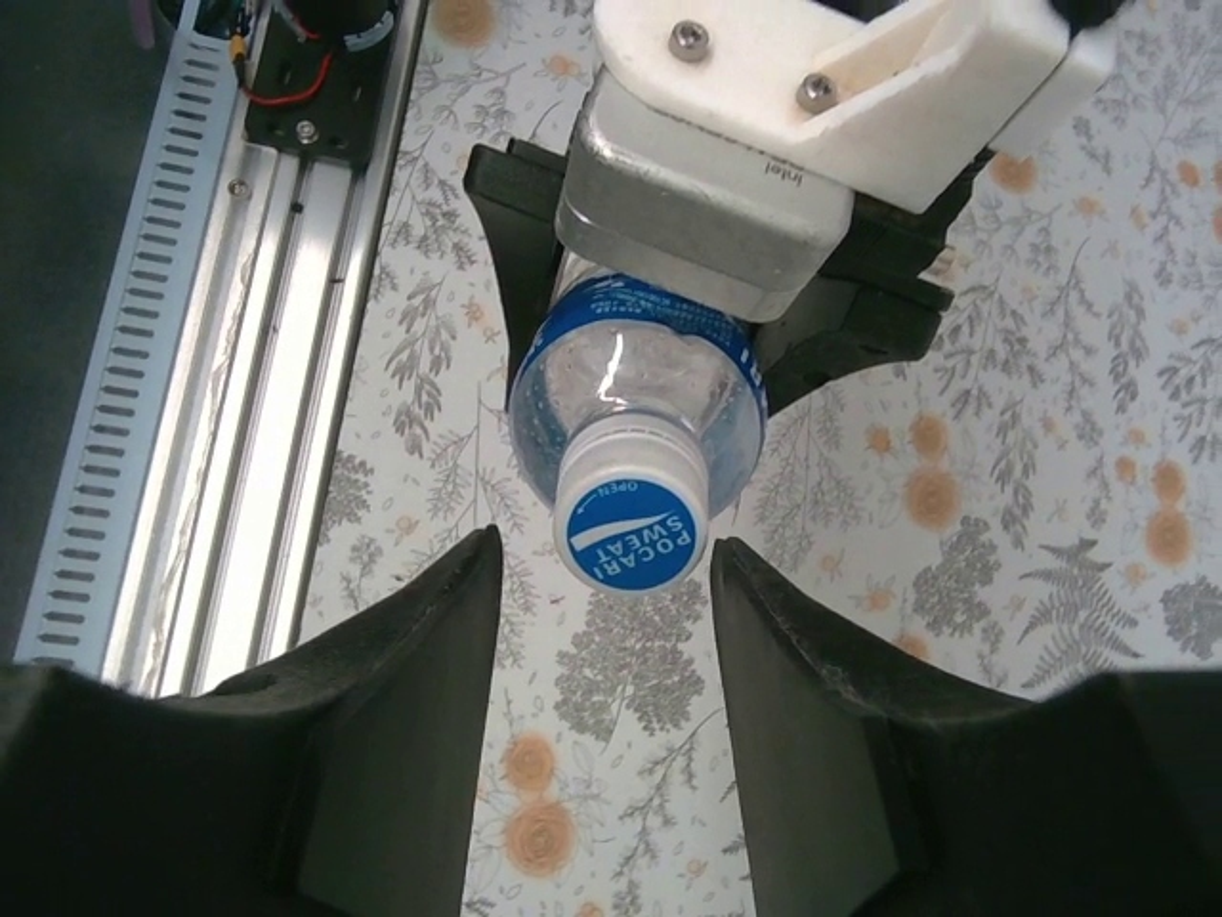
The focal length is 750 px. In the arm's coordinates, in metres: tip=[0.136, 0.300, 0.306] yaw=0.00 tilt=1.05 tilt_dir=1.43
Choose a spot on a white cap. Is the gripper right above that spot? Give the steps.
White cap: at (631, 520)
Where the gripper would land: (605, 552)
Offset right in the picture ~ 0.002 m
Offset up in the picture ~ 0.005 m
Picture right, in the arm's axes = (cos(yaw), sin(yaw)) = (cos(0.00), sin(0.00)) = (1.000, 0.000)
Picture up, in the arm's axes = (-sin(yaw), cos(yaw)) = (0.000, 1.000)
Move = offset right * picture right + offset up * picture up = 0.002 * (1.000, 0.000) + 0.005 * (0.000, 1.000) = (0.002, 0.005) m
Goal = tip + move = (0.136, 0.300) + (0.002, 0.005) = (0.138, 0.305) m
Distance to move = sqrt(0.002**2 + 0.005**2) = 0.005 m
Lined up (within 0.02 m)? 0.005 < 0.02, so yes
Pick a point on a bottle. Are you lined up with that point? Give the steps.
Bottle: at (638, 405)
Where the gripper would land: (605, 552)
Offset right in the picture ~ 0.007 m
Offset up in the picture ~ 0.030 m
Picture right, in the arm's axes = (cos(yaw), sin(yaw)) = (cos(0.00), sin(0.00)) = (1.000, 0.000)
Picture up, in the arm's axes = (-sin(yaw), cos(yaw)) = (0.000, 1.000)
Move = offset right * picture right + offset up * picture up = 0.007 * (1.000, 0.000) + 0.030 * (0.000, 1.000) = (0.007, 0.030) m
Goal = tip + move = (0.136, 0.300) + (0.007, 0.030) = (0.143, 0.330) m
Distance to move = sqrt(0.007**2 + 0.030**2) = 0.031 m
Lined up (within 0.02 m)? 0.031 >= 0.02, so no
